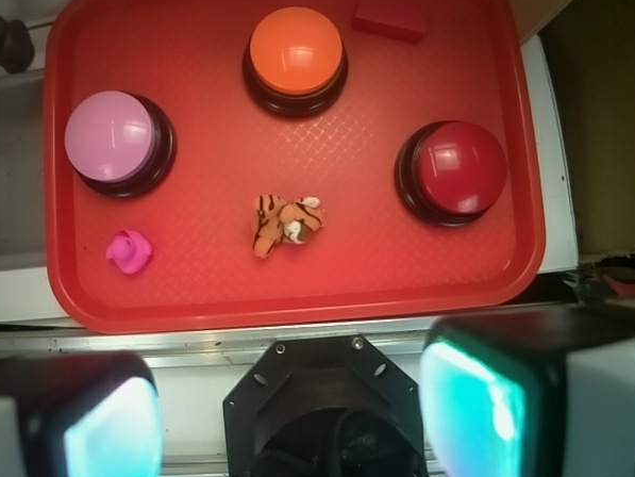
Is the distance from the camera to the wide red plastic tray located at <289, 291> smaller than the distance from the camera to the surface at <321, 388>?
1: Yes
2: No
2: No
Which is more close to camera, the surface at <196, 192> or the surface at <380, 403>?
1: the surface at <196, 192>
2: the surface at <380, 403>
2: the surface at <380, 403>
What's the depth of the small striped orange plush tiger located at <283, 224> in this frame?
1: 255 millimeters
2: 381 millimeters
1: 255 millimeters
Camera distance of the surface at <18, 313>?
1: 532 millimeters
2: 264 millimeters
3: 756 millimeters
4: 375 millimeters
2: 264 millimeters
